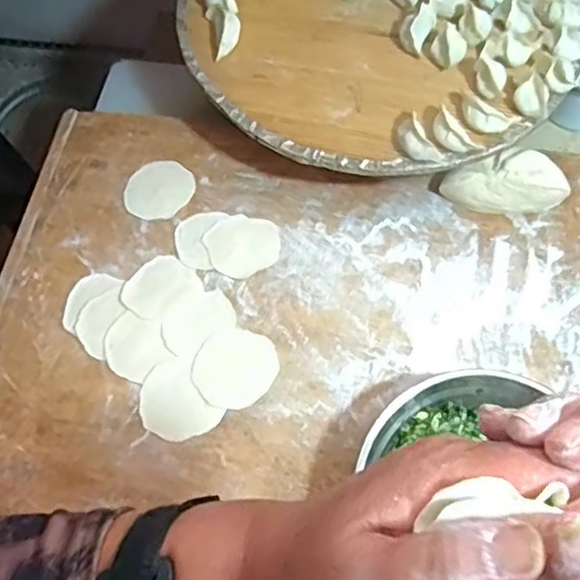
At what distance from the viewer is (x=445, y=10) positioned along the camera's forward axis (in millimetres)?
711

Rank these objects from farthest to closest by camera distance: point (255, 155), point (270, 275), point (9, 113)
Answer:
point (9, 113), point (255, 155), point (270, 275)

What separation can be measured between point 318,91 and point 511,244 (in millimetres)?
260

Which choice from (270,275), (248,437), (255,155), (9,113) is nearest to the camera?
(248,437)

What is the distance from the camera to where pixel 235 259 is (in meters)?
0.715

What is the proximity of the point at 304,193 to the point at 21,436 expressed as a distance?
1.213 ft

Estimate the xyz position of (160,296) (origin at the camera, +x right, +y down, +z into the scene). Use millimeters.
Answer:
(-131, 6, 700)

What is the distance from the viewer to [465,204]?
699 mm

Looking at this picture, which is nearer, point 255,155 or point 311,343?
point 311,343

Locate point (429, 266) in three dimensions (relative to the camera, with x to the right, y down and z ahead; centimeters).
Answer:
(14.6, -2.5, 69.1)

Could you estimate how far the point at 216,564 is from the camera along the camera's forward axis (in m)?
0.270

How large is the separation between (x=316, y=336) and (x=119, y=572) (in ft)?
1.323

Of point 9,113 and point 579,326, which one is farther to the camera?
point 9,113

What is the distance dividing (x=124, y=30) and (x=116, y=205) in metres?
0.756

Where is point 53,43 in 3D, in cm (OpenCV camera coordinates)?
(-49.4, -51.9, 143.7)

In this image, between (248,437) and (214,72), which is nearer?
(248,437)

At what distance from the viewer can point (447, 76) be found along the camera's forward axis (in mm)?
695

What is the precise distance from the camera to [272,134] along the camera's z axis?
26.74 inches

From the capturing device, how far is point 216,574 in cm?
26.8

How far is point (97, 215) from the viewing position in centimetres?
75.1

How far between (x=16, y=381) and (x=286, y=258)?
0.288 metres

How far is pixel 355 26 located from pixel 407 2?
6.3cm

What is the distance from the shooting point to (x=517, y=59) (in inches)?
26.68
